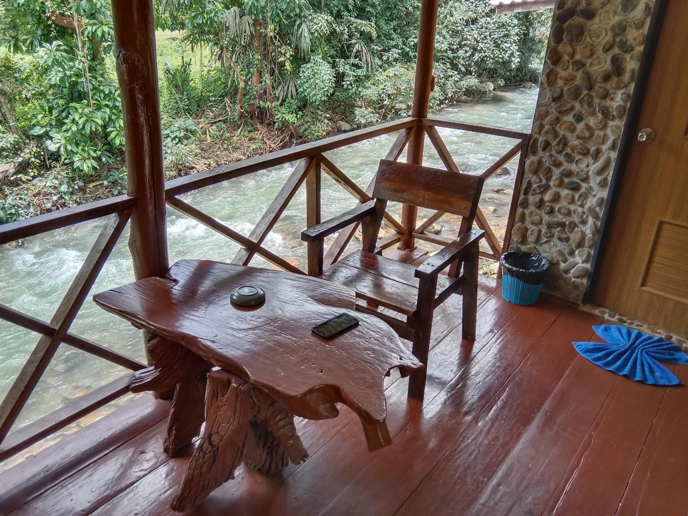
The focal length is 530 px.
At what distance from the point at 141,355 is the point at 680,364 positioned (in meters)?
3.97

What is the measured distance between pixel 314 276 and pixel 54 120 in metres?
5.93

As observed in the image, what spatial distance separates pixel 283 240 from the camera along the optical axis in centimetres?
628

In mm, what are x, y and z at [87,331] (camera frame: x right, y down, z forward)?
(-2260, 650, 4695)

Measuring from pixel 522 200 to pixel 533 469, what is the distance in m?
1.70

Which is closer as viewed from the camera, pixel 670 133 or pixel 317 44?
pixel 670 133

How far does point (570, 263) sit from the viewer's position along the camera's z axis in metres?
3.12

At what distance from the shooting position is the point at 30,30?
21.2ft

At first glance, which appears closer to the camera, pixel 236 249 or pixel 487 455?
pixel 487 455

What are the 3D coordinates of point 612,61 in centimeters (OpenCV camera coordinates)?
(135, -99, 268)

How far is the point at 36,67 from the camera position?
21.7ft

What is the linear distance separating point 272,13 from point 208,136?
2186 millimetres

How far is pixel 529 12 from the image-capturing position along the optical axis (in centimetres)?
1091

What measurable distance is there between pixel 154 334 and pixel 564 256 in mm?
2358

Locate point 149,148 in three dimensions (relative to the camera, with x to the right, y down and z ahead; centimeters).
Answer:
(-71, -40, 195)

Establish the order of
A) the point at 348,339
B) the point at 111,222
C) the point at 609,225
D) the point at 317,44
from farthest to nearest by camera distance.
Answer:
the point at 317,44 > the point at 609,225 > the point at 111,222 > the point at 348,339

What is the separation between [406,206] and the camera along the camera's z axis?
144 inches

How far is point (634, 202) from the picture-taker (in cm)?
283

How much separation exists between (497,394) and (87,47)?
21.8 feet

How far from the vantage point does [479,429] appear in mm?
2197

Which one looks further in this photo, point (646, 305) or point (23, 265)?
point (23, 265)

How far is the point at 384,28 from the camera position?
988 centimetres

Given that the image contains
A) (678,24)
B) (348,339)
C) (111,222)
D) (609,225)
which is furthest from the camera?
(609,225)
